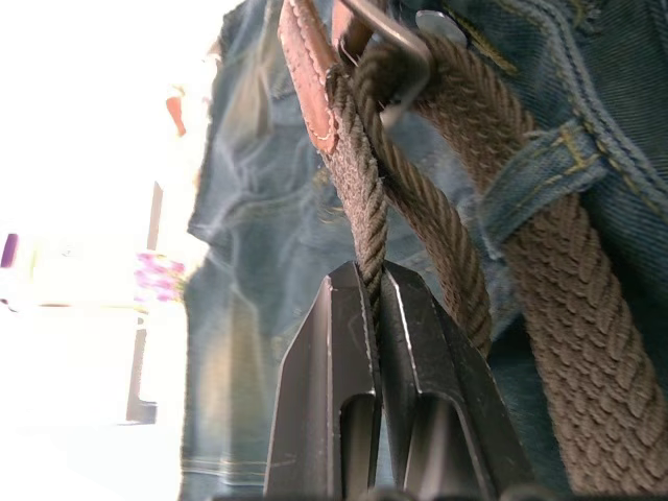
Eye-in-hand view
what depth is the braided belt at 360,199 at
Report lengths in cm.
9.2 centimeters
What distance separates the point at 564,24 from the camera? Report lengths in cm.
11.2 centimeters
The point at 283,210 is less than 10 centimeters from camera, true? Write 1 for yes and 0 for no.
0
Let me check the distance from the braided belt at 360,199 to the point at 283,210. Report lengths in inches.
7.8 inches
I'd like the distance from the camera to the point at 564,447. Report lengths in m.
0.092 meters
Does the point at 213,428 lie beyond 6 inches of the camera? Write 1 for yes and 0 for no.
1
